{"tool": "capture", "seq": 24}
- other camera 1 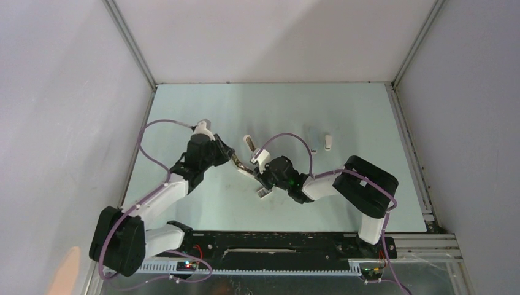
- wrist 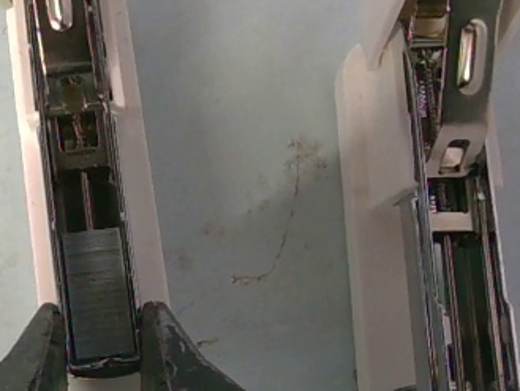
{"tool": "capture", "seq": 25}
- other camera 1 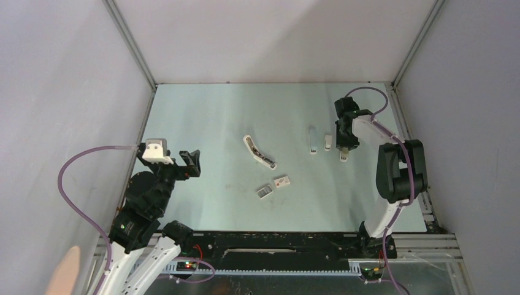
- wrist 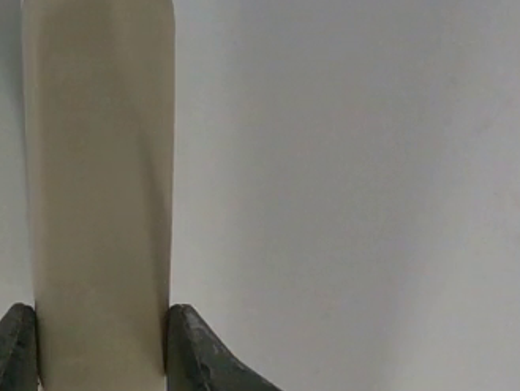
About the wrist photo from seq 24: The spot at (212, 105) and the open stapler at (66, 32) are 5.2 centimetres apart.
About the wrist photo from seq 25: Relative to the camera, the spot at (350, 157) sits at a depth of 20.5 centimetres.
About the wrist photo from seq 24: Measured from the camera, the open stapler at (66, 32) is 13.1 centimetres away.
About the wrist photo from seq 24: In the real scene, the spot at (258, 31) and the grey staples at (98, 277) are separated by 8.4 centimetres, point to point.
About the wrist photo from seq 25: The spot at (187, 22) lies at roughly 17.1 centimetres from the camera.
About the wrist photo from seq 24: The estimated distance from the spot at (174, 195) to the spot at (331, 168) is 4.0 centimetres.
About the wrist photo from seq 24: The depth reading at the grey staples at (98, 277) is 13.3 centimetres.
